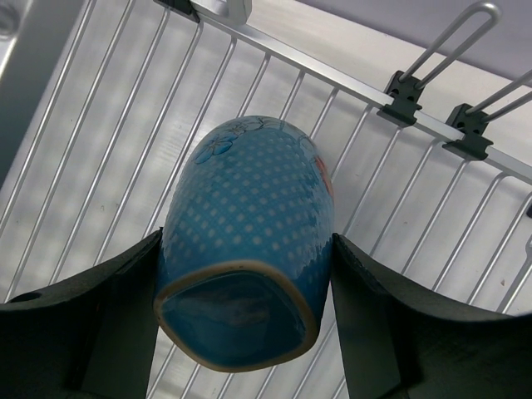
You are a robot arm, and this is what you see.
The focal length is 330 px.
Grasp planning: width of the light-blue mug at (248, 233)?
It's about 6.2 centimeters across.

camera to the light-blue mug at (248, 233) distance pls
Looks like 9.7 centimeters.

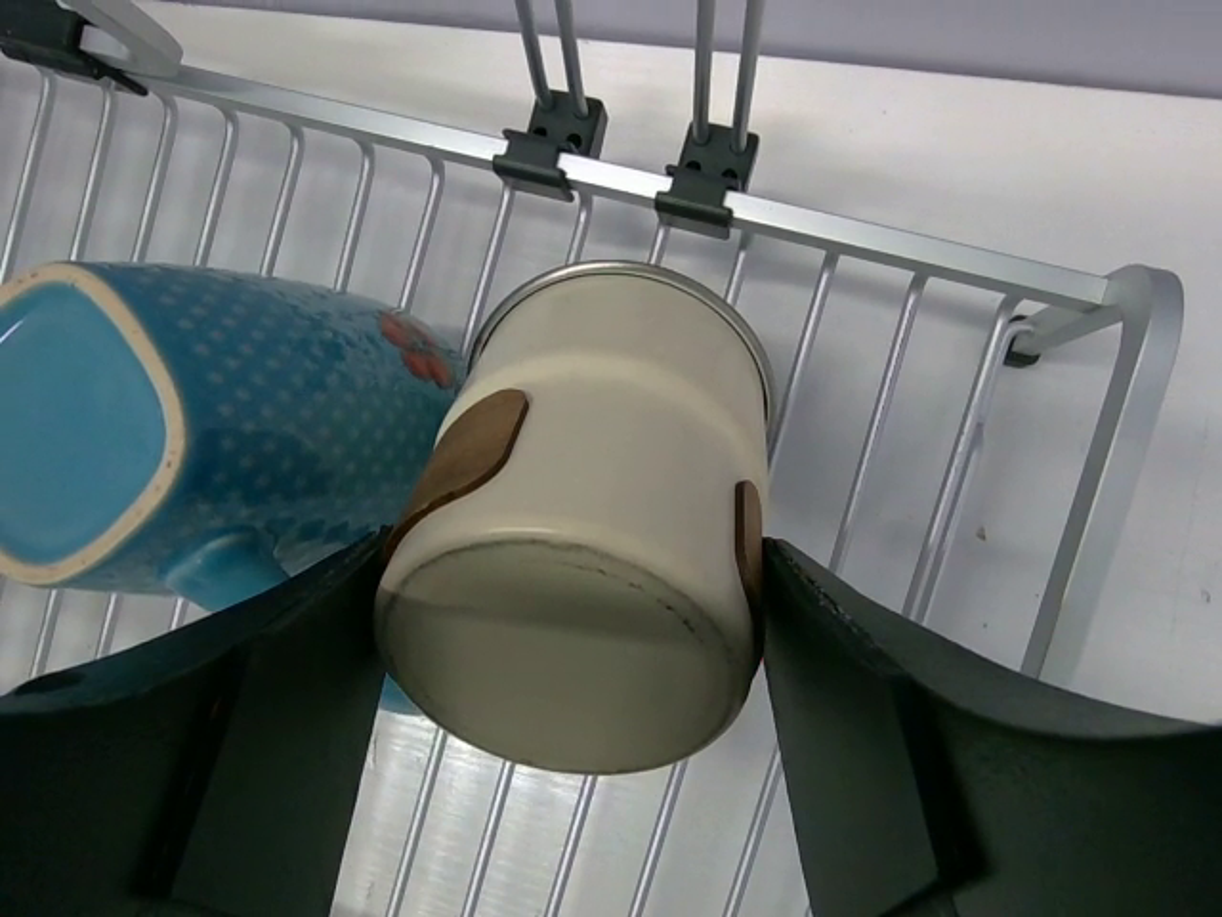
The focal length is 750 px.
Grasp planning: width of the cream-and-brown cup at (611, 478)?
It's about 5.9 centimeters across.

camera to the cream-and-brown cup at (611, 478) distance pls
Looks like 11.5 centimeters.

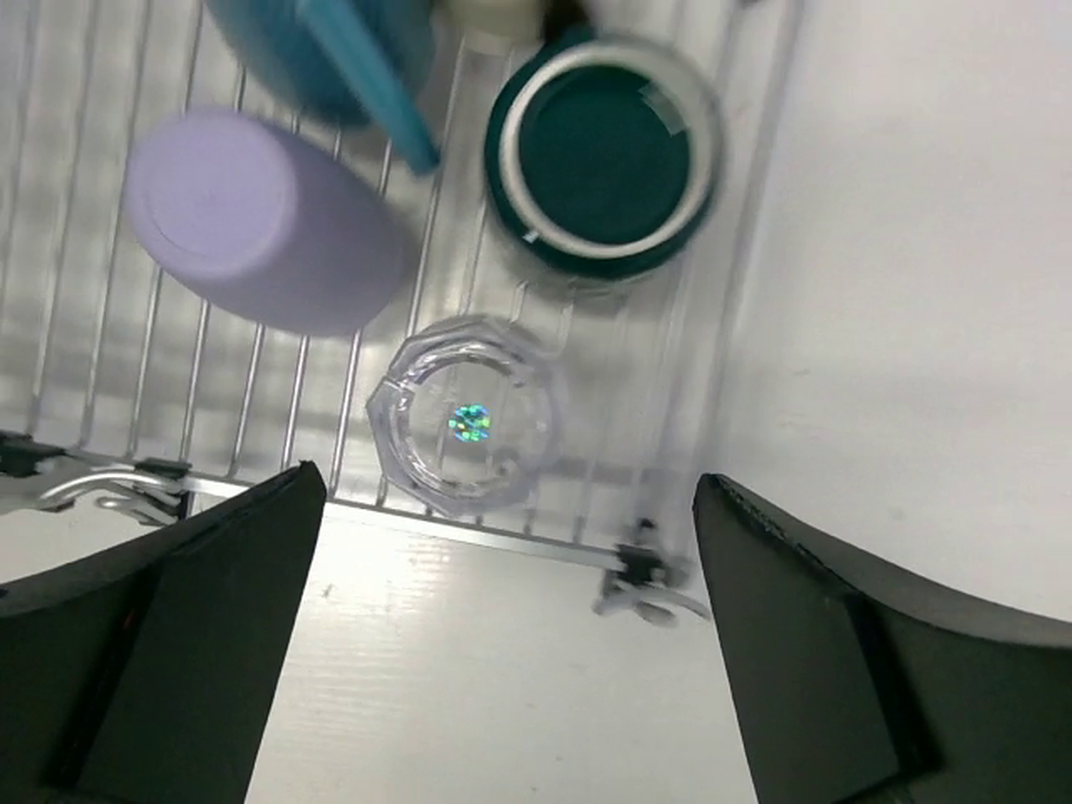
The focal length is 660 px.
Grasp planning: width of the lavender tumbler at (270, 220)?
It's about 6.2 centimeters across.

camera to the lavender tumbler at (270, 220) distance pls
Looks like 19.5 centimeters.

